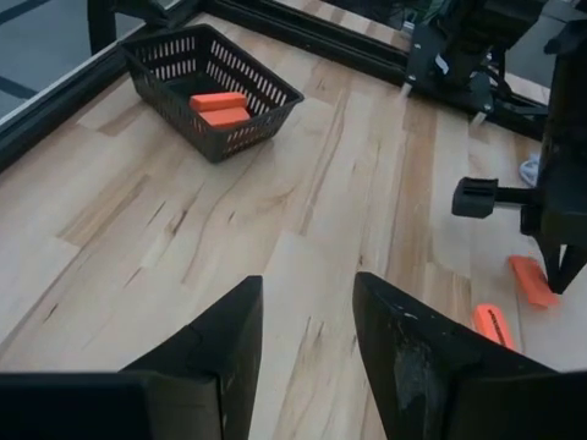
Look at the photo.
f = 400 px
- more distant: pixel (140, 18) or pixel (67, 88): Pixel (140, 18)
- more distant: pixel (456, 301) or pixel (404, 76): Pixel (404, 76)
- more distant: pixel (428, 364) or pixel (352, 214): Pixel (352, 214)
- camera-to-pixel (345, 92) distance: 20.4 inches
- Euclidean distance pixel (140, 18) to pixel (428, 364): 21.0 inches
